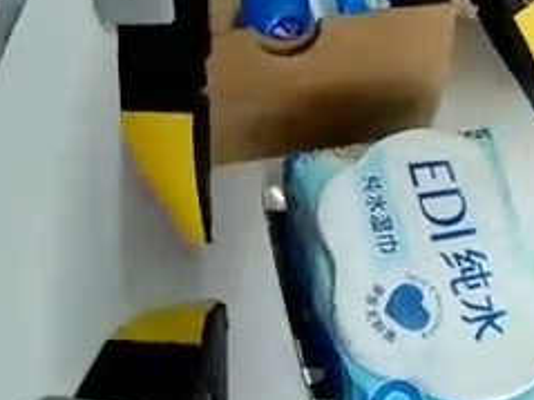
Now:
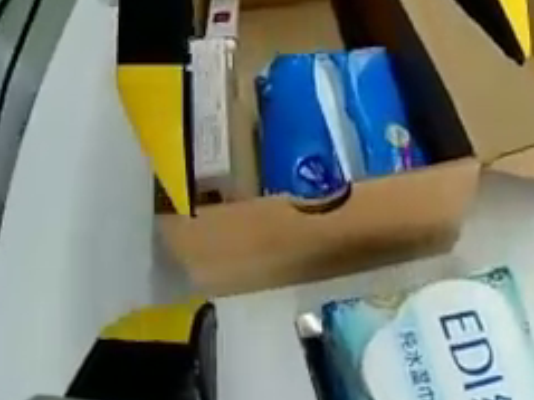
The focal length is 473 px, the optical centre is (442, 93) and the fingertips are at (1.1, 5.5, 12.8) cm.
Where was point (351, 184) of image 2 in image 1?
[320, 22]
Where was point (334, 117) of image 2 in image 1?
out of view
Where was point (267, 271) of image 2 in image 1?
[234, 133]
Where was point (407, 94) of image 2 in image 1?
out of view
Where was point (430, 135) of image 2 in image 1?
out of view
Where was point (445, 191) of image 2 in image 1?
[420, 38]
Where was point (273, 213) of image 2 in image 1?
[241, 55]
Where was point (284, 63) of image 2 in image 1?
out of view
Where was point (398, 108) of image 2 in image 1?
out of view
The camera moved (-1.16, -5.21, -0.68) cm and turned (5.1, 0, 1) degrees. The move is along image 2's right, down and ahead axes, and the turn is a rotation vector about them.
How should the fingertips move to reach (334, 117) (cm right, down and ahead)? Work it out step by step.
In image 1: out of view, so can't triangulate
Estimated depth ~ 26.7 cm
Right of the camera = (x - centre x) * depth / focal length = (334 - 442) * 26.7 / 473 = -6.1 cm
Down from the camera = (y - centre y) * depth / focal length = (117 - 93) * 26.7 / 473 = 1.4 cm
From the fingertips = (right, down, depth) - fingertips = (-6.1, 1.4, 26.7) - (1.1, 5.5, 12.8) = (-7.2, -4.1, 13.9) cm
Between the fingers? no
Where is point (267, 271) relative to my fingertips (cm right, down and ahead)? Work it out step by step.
In image 1: (234, 133)
Lens distortion: too large to triangulate
Estimated depth ~ 22.5 cm
Right of the camera ~ -9.3 cm
Down from the camera ~ 9.4 cm
From the fingertips = (right, down, depth) - fingertips = (-9.3, 9.4, 22.5) - (1.1, 5.5, 12.8) = (-10.4, 3.9, 9.7) cm
Between the fingers? no
